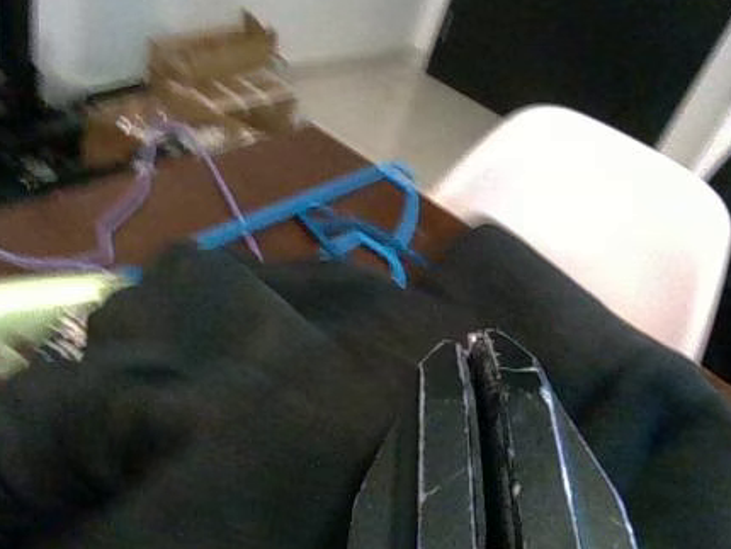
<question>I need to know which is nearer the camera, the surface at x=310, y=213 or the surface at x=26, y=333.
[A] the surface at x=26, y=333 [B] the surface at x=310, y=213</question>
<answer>A</answer>
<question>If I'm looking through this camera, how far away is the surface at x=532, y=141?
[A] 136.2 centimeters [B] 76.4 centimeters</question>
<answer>B</answer>
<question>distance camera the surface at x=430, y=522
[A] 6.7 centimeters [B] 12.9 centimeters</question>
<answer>A</answer>
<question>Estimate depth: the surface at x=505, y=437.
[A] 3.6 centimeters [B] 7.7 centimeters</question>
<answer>B</answer>
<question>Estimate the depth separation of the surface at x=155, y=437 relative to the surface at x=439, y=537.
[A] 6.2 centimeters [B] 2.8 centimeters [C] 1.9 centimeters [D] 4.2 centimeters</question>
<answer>A</answer>
